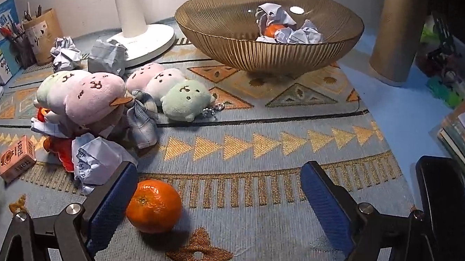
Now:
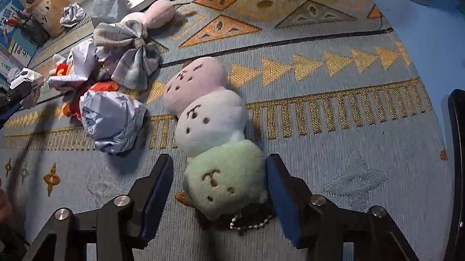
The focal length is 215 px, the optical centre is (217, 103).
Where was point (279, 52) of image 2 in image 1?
[269, 128]
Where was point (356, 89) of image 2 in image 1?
[336, 163]
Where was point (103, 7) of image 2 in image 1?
[102, 51]
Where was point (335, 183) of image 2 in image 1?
[320, 241]
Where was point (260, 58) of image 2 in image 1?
[251, 133]
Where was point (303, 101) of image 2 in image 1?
[290, 173]
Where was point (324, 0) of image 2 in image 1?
[310, 84]
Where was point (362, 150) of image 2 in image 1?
hidden
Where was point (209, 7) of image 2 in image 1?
[204, 77]
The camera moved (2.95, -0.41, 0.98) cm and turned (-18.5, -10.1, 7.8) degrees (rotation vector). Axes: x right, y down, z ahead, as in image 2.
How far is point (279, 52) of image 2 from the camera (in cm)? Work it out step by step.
Match in image 1: (269, 128)
Lens distortion: small
Corrected for the turn = (269, 128) rotated by (18.5, 10.1, -7.8) degrees = (311, 46)
Disparity in x = 311 − 279 = 32 px
Pixels from centre = 311 − 217 = 94 px
Depth = (focal length × move right − pixels from centre × move ahead) ÷ disparity = (215 × 2.95 − 94 × 0.98) ÷ 32 = (634.25 − 92.12) ÷ 32 = 542.13 ÷ 32 = 16.9 cm
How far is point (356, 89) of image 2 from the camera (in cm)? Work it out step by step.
Match in image 1: (336, 163)
Lens distortion: too large to triangulate
Depth by eye ≈ 13.8 cm
